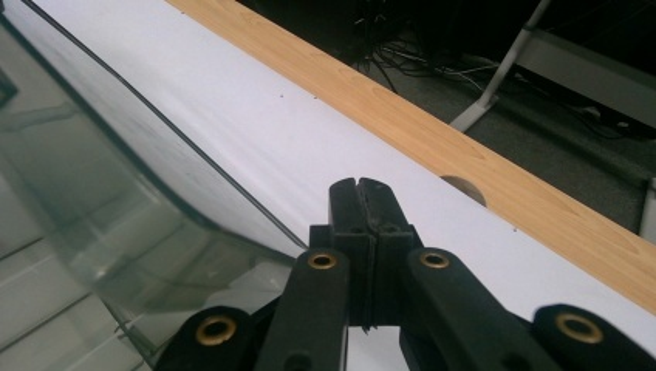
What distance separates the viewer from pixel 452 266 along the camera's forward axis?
0.068m

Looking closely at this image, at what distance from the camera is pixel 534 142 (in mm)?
1464

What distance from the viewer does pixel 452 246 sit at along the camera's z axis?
0.231m

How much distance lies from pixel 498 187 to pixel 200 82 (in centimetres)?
28.6

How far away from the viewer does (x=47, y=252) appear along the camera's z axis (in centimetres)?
18.4

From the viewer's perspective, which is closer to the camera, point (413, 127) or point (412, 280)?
point (412, 280)

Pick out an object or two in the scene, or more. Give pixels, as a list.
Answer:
- lid (95, 176)

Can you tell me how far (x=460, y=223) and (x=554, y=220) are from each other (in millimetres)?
109

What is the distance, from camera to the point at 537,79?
1.700 meters

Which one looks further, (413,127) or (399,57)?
(399,57)

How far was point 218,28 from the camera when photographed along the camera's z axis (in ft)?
1.331

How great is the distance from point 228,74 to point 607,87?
1.521 metres

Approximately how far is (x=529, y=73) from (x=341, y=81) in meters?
1.735

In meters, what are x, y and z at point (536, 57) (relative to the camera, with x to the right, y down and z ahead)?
(0.838, -0.512, 1.339)

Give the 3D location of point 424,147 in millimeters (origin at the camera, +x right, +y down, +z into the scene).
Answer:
(94, -36, 324)

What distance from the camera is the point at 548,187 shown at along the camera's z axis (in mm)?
314

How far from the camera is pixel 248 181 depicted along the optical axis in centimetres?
24.0
